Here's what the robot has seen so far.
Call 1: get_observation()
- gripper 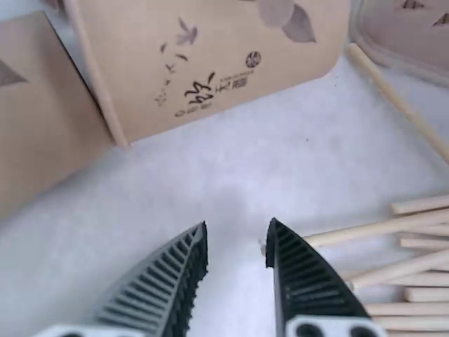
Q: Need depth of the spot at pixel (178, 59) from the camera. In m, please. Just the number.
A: 0.08
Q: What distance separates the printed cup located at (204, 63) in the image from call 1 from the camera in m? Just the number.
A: 0.09
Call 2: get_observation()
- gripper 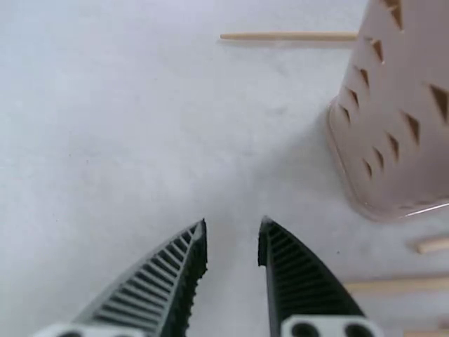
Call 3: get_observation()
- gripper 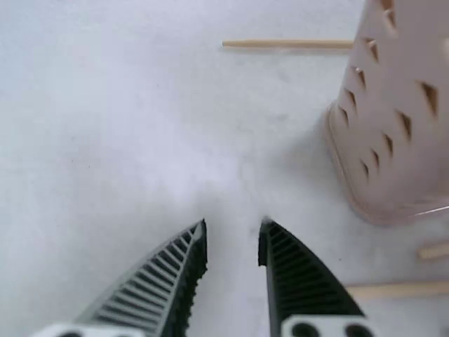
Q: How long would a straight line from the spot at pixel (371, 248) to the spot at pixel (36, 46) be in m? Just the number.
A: 0.25
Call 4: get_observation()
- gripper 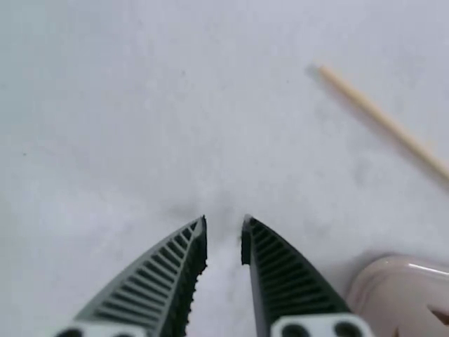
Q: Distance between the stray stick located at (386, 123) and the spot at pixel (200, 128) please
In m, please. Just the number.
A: 0.08
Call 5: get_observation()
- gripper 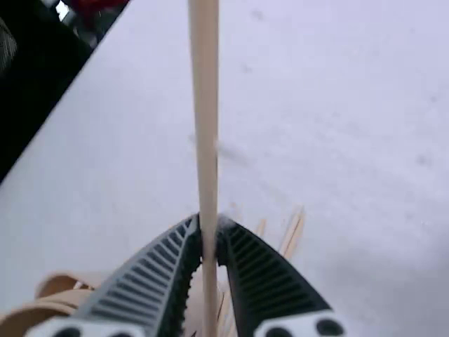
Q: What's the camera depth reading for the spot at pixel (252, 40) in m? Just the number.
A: 0.35
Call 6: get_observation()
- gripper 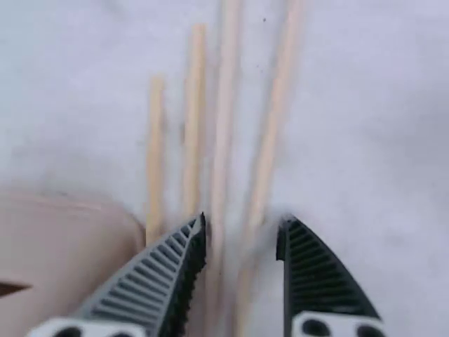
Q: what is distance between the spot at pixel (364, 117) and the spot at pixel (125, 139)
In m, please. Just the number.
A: 0.10
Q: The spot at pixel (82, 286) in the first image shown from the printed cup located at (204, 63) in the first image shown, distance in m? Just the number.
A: 0.10
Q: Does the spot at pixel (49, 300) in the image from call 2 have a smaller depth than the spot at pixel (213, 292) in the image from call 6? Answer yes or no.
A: No.
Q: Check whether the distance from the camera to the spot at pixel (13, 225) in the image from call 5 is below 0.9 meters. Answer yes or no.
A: Yes.
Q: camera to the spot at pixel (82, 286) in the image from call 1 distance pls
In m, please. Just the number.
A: 0.12
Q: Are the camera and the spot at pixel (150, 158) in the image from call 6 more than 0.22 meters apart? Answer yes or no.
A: No.
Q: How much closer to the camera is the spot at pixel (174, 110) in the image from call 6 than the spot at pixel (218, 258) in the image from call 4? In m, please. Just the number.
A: 0.03
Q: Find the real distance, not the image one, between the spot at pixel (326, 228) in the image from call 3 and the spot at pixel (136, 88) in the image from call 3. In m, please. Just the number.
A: 0.14
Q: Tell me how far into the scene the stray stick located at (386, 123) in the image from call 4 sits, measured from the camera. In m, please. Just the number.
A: 0.14
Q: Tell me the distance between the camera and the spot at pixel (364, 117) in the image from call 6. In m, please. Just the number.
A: 0.12
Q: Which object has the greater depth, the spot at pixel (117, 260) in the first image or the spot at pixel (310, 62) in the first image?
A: spot at pixel (117, 260) in the first image
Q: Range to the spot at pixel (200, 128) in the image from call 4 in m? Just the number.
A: 0.14
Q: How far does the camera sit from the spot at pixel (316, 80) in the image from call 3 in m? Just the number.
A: 0.19
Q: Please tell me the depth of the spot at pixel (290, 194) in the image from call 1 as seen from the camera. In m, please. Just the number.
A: 0.13
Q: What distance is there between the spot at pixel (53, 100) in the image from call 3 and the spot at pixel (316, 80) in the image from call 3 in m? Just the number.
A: 0.17
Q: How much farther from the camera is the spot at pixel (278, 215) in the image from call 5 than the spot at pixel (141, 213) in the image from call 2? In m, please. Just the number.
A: 0.13
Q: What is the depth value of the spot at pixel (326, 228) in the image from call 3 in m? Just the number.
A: 0.17
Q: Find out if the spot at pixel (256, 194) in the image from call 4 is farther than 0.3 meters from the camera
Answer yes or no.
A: No.
